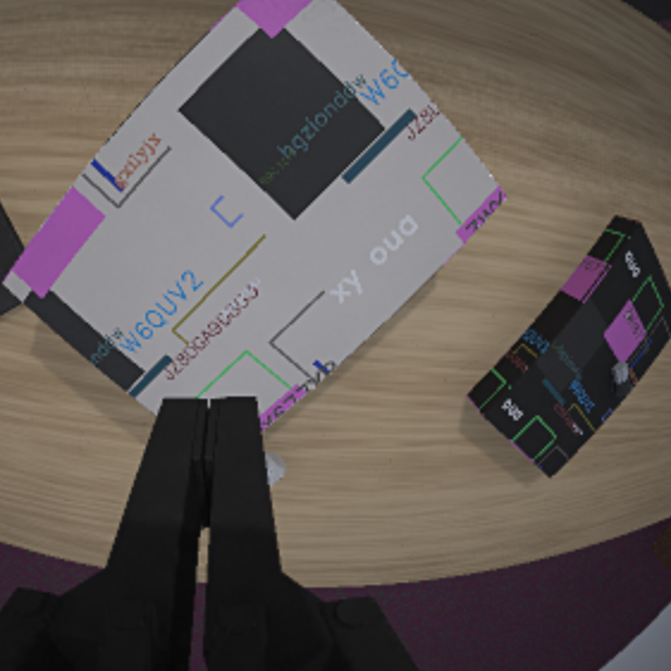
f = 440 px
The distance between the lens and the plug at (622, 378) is 31.4 centimetres.
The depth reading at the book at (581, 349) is 30.4 centimetres.
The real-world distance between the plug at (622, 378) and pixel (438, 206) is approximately 24.5 centimetres.
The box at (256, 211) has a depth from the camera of 17.9 centimetres.
